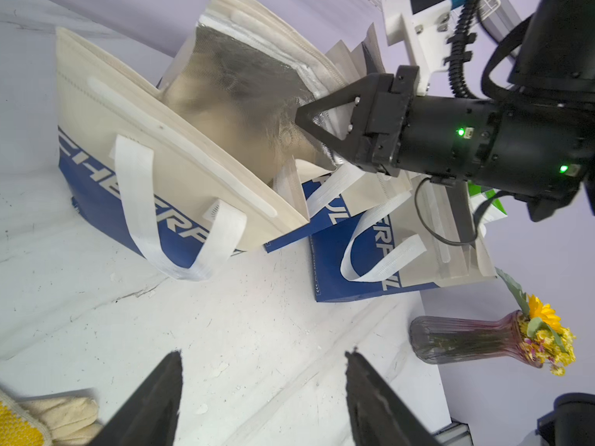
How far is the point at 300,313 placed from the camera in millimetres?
500

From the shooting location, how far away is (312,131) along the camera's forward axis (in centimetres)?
24.8

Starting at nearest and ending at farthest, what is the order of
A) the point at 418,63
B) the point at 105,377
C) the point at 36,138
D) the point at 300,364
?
the point at 418,63 < the point at 105,377 < the point at 36,138 < the point at 300,364

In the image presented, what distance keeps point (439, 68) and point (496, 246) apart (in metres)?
0.647

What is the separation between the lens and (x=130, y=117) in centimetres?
14.1

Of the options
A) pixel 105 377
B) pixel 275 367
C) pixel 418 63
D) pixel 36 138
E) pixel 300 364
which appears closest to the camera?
pixel 418 63

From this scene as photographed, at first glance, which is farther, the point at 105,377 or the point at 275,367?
the point at 275,367

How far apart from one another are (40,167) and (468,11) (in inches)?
18.71

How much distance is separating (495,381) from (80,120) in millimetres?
901

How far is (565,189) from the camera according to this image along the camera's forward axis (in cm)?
18.5

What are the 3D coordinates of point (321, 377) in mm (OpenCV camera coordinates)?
(41, 263, 485)

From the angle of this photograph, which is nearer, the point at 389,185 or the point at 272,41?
the point at 272,41

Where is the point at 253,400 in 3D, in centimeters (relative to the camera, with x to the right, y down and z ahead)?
(-6.9, 25.4, 39.5)

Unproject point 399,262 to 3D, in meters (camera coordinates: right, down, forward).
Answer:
(0.142, 0.053, 0.393)

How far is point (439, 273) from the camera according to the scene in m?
0.364

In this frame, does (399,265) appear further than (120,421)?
Yes

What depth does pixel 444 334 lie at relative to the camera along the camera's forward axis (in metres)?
0.653

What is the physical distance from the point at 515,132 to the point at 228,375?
41.1cm

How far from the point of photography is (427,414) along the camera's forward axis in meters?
0.640

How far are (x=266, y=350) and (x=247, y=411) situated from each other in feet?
0.275

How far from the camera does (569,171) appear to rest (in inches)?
7.10

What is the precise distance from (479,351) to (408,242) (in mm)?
385

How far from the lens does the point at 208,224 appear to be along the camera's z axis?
0.193 m
